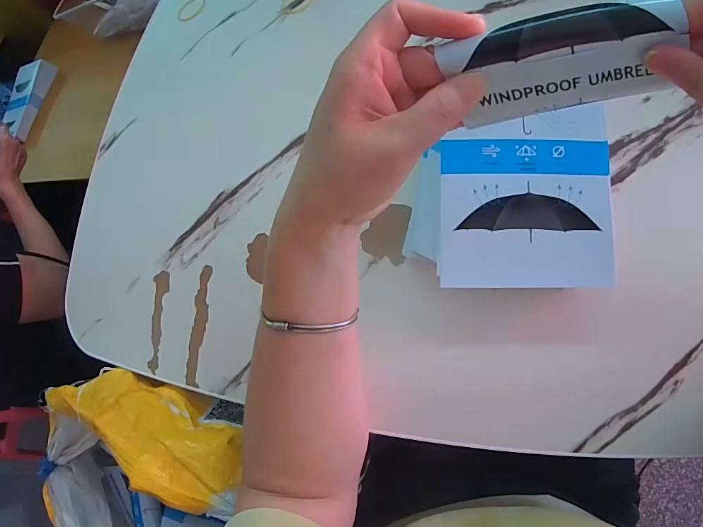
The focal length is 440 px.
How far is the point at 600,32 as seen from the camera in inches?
5.77

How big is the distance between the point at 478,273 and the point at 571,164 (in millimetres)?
103

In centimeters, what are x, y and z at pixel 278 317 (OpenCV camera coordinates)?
(-4.0, 2.9, 23.5)

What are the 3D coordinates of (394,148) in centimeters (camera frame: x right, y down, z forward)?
(1.8, -5.0, 18.3)

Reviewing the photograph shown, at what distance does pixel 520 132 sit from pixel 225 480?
0.343 m

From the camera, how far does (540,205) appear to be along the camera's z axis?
273 millimetres

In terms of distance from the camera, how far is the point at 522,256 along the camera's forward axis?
10.62 inches

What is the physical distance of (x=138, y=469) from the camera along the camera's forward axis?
27.2 cm

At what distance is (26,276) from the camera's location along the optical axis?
1.626ft

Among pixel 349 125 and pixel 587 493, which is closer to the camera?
pixel 349 125

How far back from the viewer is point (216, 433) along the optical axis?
1.062 feet

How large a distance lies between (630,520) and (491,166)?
0.406 meters

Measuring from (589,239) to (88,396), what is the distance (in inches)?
16.27

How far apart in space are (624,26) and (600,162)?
5.51 inches

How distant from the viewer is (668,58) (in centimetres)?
13.6

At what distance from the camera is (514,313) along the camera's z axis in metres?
0.286

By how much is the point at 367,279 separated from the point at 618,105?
250 mm

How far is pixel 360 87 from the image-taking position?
0.180 m

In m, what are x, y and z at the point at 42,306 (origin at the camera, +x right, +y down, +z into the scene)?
(-0.454, 0.059, 0.515)

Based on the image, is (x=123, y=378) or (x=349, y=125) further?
(x=123, y=378)
